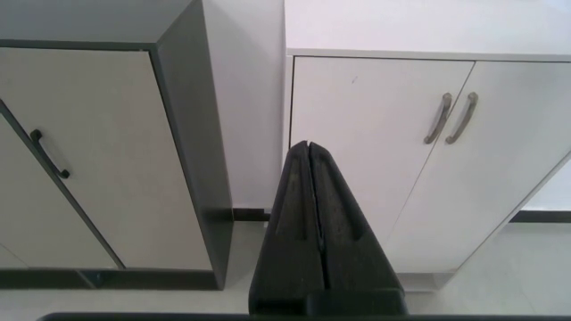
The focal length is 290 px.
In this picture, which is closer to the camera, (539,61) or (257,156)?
(539,61)

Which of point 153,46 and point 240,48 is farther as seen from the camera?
point 240,48

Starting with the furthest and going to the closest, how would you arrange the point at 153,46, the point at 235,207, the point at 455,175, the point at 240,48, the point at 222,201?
the point at 235,207
the point at 222,201
the point at 240,48
the point at 455,175
the point at 153,46

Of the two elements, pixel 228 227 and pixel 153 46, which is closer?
pixel 153 46

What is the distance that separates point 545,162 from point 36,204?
0.878m

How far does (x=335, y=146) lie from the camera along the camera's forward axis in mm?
436

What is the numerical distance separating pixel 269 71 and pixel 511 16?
430 millimetres

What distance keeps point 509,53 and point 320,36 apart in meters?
0.221

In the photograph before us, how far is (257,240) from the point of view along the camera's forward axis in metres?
0.932

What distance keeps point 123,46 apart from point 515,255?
3.781 feet

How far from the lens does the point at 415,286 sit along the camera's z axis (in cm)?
82.2

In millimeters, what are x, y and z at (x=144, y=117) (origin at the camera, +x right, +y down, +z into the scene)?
(-185, -64, 399)

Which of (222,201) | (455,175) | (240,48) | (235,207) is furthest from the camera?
(235,207)

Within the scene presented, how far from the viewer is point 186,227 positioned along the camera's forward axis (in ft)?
1.932

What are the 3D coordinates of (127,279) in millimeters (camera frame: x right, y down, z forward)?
(-413, 308, 792)

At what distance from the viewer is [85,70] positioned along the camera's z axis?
35.7 centimetres

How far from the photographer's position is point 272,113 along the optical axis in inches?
27.38

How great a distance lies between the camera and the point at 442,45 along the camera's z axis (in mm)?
353

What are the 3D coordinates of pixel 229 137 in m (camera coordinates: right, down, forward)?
(-0.131, -0.067, 0.747)

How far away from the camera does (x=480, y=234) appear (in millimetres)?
603

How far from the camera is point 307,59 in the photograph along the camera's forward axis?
34.0cm

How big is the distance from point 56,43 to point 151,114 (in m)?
0.123

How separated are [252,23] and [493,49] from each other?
0.391 metres
